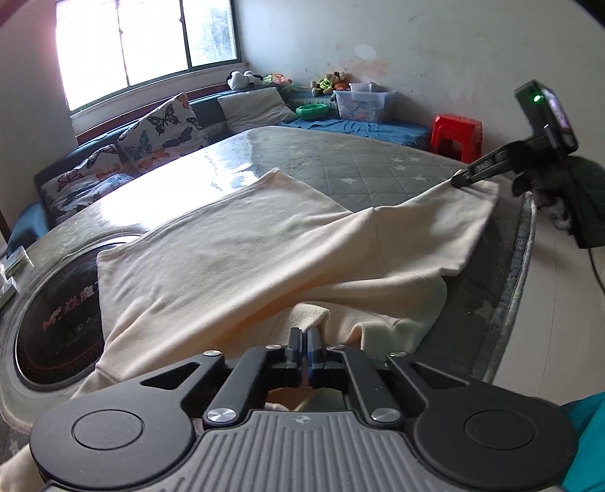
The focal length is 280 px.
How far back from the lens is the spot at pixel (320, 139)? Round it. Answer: ~0.56 metres
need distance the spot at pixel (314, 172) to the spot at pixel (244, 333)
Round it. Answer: ~0.31 metres
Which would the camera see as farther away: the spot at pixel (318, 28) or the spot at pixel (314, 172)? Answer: the spot at pixel (318, 28)
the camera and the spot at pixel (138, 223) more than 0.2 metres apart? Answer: yes
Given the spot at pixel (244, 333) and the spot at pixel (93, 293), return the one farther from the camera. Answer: the spot at pixel (93, 293)
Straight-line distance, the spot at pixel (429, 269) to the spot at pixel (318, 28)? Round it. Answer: ~2.68 metres
